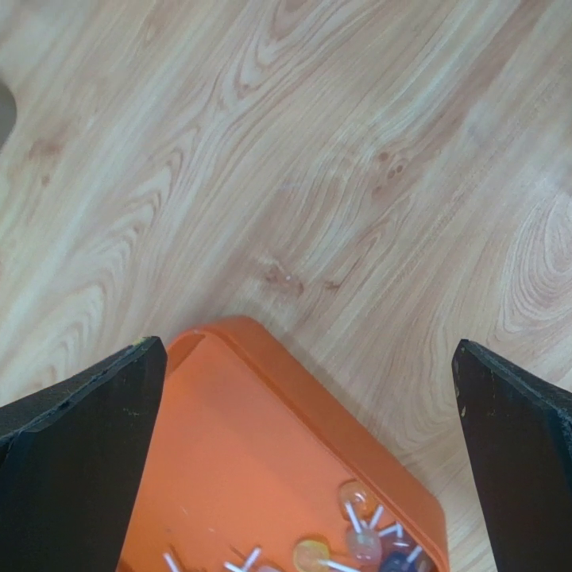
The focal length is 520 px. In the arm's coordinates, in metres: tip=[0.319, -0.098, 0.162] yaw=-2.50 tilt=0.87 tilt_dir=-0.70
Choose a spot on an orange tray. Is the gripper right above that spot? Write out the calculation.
Orange tray: at (273, 453)
Where the gripper would land: (378, 316)
Error right in the picture ≈ -0.062 m
Error up in the picture ≈ -0.085 m
Picture right, in the arm's axes = (cos(yaw), sin(yaw)) = (cos(-2.50), sin(-2.50)) = (-0.801, -0.598)
Picture up, in the arm's axes = (-sin(yaw), cos(yaw)) = (0.598, -0.801)
Move = error right × picture right + error up × picture up = -0.062 × (-0.801, -0.598) + (-0.085) × (0.598, -0.801) = (-0.001, 0.105) m
Goal = tip + move = (0.319, -0.098) + (-0.001, 0.105) = (0.318, 0.007) m
Length of the move = √((-0.001)² + 0.105²) = 0.105 m
Lined up (within 0.02 m)? 0.105 ≥ 0.02, so no
